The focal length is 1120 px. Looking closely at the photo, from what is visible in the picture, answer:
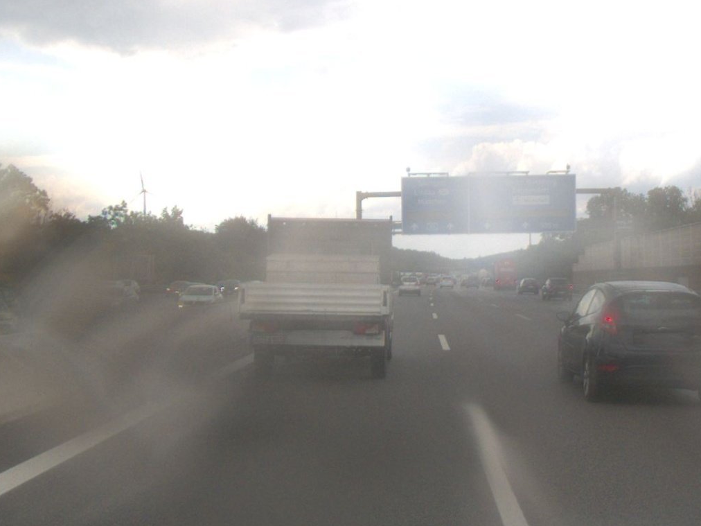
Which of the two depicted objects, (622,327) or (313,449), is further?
(622,327)

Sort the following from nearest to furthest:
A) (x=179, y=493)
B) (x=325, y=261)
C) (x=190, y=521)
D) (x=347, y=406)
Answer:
(x=190, y=521)
(x=179, y=493)
(x=347, y=406)
(x=325, y=261)

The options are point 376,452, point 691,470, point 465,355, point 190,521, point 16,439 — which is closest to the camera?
point 190,521

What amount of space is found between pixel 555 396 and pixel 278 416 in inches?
157

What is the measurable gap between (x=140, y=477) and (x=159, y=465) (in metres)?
0.67

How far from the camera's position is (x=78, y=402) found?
1363cm

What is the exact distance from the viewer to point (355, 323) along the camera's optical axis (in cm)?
1393

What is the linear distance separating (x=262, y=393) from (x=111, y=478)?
611 centimetres

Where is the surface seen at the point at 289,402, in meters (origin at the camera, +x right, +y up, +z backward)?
(-0.76, -1.66, -14.02)

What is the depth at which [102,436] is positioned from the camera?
35.6 feet

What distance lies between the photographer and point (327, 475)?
343 inches

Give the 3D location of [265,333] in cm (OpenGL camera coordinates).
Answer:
(-106, -85, -1418)

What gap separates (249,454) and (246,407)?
3.53 m

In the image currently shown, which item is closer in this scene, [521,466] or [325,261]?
[521,466]

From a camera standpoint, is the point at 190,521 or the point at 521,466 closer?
the point at 190,521

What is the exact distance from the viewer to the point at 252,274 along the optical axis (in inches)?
623

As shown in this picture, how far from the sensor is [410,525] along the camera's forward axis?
689 centimetres

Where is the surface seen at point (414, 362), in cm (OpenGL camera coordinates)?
(115, -170, -2007)

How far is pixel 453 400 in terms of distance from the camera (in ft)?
45.6

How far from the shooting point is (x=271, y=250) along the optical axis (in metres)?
16.6

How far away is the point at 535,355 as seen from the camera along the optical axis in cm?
2206

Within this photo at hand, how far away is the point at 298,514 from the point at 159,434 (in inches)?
161

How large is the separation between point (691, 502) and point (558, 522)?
1284mm
